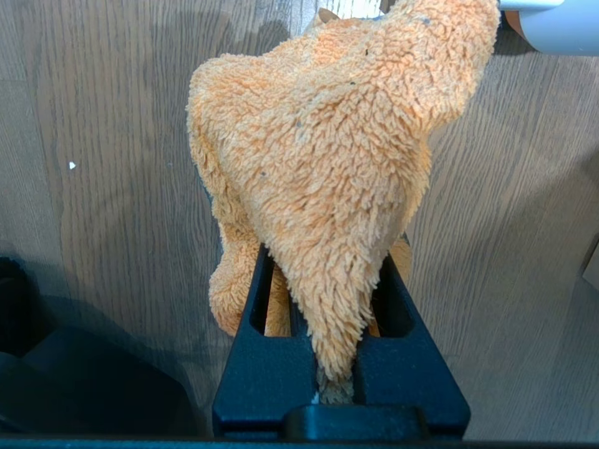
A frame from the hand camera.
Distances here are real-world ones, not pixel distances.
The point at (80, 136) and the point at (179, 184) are 110 mm apart.
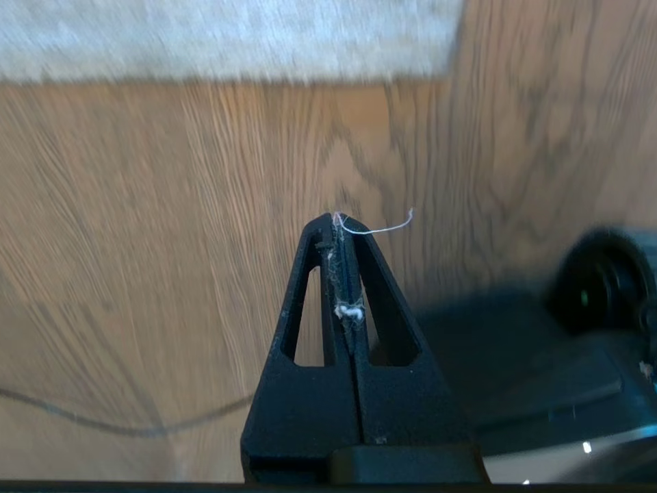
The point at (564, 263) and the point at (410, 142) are 249 mm apart.
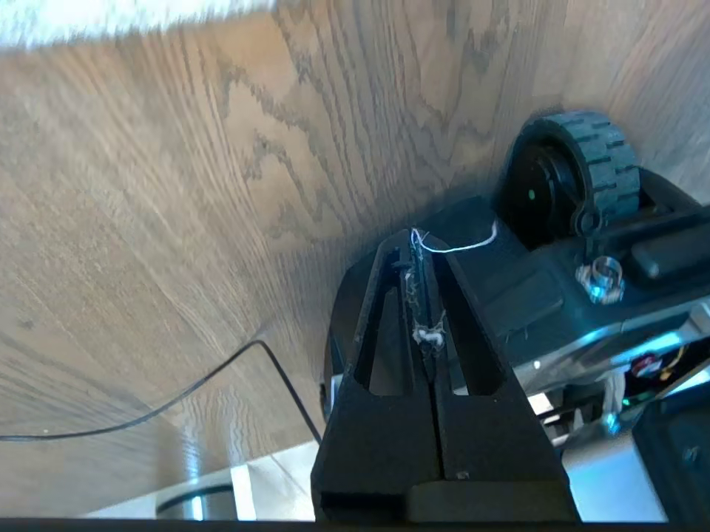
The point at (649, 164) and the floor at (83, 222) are 672 mm apart.
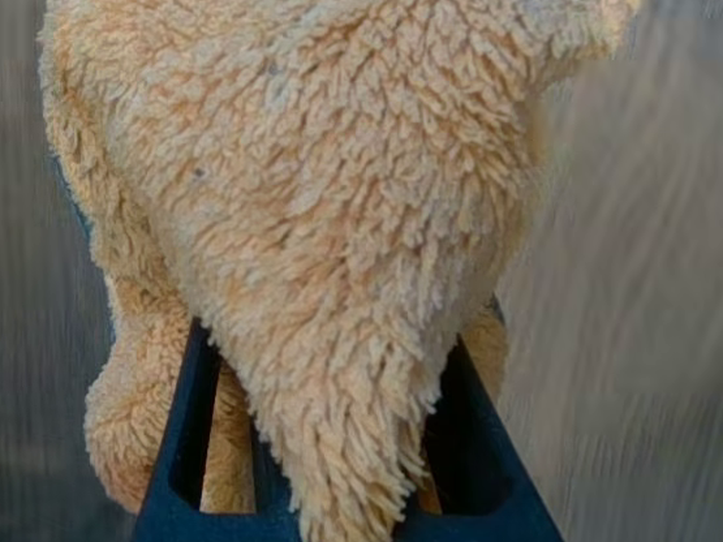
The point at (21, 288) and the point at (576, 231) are 285 mm apart.
